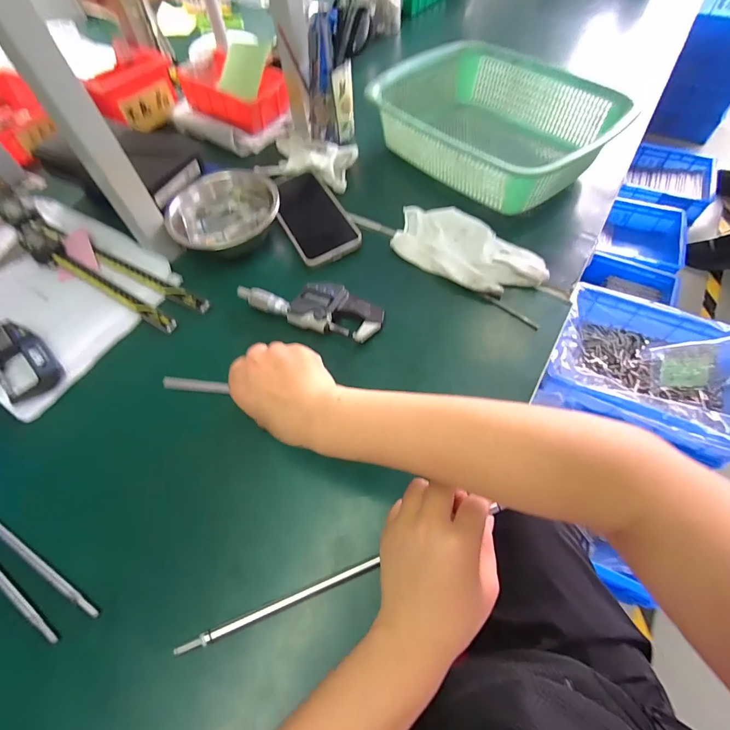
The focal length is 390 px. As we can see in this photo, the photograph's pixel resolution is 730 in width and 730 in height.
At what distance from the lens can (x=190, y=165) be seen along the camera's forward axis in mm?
480

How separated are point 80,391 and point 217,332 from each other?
14.7 centimetres

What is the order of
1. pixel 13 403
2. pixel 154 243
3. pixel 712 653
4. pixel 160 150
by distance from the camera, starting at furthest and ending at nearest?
pixel 160 150 → pixel 154 243 → pixel 13 403 → pixel 712 653

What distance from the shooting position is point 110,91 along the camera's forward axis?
0.554 m

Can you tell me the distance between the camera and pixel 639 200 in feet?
4.432

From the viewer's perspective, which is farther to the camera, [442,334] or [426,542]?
[442,334]

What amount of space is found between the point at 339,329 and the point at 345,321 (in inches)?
0.79

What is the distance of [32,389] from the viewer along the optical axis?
0.389 metres

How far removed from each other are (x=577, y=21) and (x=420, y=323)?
4.028 ft

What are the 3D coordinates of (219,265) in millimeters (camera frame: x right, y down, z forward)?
(-172, -118, 461)

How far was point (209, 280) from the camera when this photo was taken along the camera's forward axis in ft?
1.488

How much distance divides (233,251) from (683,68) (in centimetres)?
192.1

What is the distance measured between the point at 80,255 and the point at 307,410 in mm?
396

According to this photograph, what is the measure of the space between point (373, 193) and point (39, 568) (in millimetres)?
607

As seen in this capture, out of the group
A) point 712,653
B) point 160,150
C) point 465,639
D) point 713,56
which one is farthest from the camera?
point 713,56

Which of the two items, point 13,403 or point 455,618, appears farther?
point 13,403

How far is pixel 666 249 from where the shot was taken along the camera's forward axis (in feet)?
4.198

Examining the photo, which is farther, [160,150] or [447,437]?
[160,150]

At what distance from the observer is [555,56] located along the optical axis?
115.5cm

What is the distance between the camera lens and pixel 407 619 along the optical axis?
0.241 m

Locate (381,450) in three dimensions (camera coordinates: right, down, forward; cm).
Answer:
(1.1, 5.6, 25.8)

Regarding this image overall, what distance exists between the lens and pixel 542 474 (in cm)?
20.5

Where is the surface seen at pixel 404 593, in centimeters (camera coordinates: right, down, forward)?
(2.5, 14.5, 24.8)
